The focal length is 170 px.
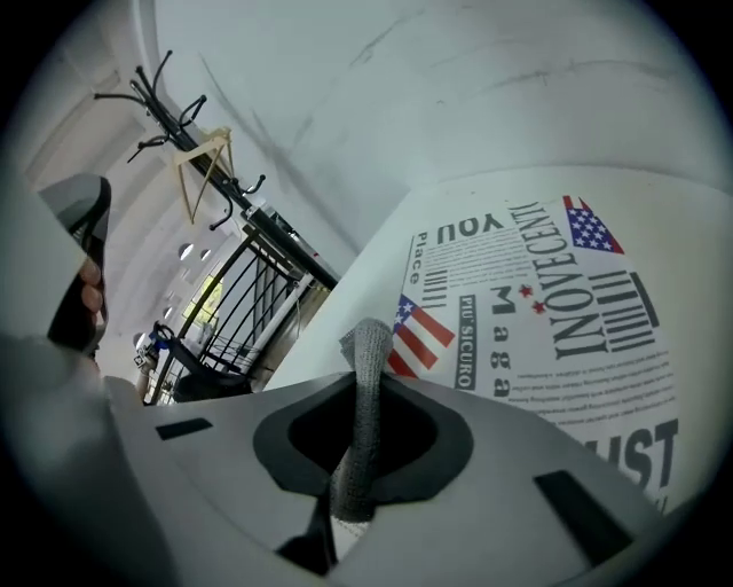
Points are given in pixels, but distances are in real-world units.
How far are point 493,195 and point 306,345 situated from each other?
33.7 centimetres

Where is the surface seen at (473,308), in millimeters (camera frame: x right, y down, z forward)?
(66, 12, 98)

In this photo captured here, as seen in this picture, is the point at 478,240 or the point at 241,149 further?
the point at 241,149

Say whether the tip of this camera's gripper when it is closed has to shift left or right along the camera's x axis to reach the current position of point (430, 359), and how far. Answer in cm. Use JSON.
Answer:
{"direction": "right", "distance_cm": 4.4}

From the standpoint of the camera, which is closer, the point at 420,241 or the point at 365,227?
the point at 420,241

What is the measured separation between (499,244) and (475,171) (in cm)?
23.6

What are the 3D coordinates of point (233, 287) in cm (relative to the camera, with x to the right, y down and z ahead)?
(-210.9, -4.6, 233.5)

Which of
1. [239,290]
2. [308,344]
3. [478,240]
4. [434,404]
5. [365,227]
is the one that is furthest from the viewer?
[239,290]

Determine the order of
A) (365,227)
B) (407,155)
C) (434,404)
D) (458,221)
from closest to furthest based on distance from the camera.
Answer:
(434,404), (458,221), (407,155), (365,227)

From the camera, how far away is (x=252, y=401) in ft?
0.20

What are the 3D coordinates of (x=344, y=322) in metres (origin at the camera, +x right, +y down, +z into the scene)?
(-0.029, 0.041, 0.213)

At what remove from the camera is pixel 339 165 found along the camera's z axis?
0.41 metres

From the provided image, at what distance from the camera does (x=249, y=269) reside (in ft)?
8.40

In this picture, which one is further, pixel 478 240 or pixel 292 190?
pixel 292 190

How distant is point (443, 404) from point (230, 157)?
62.8cm

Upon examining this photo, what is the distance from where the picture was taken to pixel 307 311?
2108 mm

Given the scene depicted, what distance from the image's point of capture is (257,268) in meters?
2.62

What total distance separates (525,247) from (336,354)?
201 mm

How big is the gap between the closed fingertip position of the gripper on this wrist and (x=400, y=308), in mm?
57

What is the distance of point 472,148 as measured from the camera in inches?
8.34

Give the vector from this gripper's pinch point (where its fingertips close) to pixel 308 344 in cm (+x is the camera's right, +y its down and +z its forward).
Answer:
(-7.5, 2.3, 12.2)

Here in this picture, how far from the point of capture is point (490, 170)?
0.728 ft

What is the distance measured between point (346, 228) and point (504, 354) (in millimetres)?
677

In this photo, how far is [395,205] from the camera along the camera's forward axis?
0.43 m

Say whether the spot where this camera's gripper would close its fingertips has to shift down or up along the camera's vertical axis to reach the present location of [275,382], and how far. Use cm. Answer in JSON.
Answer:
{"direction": "down", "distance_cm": 8.1}

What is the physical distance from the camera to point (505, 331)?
79 millimetres

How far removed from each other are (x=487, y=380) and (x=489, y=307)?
42 millimetres
